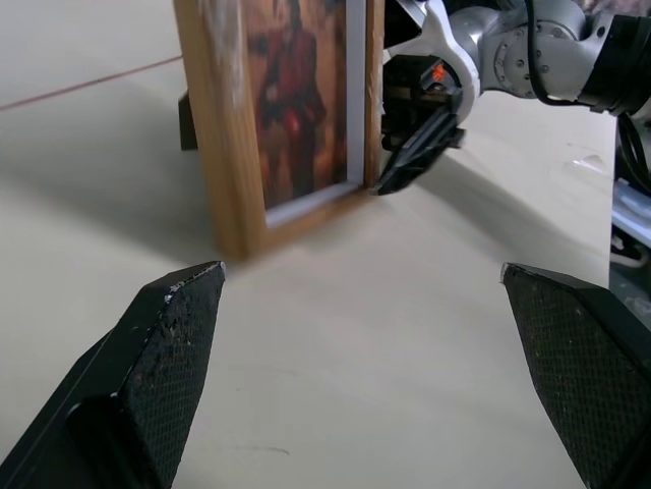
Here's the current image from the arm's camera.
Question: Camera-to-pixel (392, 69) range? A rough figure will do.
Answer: 254 mm

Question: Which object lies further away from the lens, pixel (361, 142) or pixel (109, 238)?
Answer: pixel (361, 142)

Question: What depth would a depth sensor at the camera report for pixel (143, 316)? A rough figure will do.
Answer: 67 mm

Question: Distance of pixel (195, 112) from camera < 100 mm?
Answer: no

